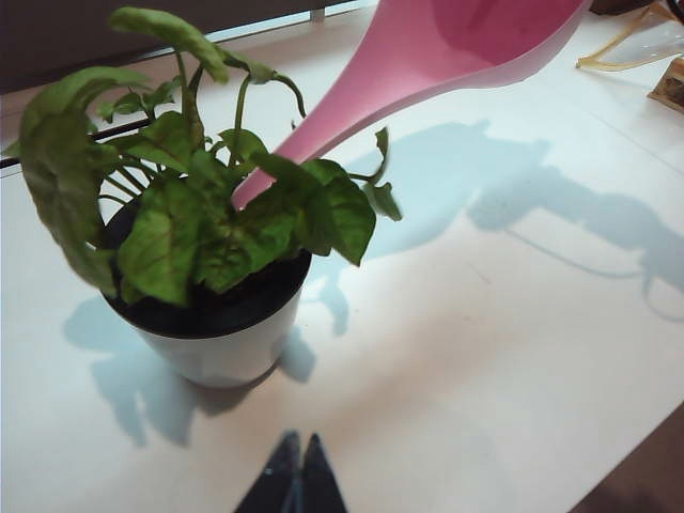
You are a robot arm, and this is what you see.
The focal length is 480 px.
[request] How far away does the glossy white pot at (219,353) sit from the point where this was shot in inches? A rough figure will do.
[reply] 12
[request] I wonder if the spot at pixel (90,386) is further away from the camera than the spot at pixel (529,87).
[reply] No
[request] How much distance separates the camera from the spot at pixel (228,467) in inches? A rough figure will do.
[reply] 14
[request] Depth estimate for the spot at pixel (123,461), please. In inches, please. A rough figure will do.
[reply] 14
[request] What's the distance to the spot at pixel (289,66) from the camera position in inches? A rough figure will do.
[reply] 27
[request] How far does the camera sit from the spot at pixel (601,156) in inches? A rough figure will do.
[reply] 24
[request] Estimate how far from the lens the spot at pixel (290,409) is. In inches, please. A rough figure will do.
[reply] 15
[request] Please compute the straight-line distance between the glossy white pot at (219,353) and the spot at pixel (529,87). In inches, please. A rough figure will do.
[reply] 24
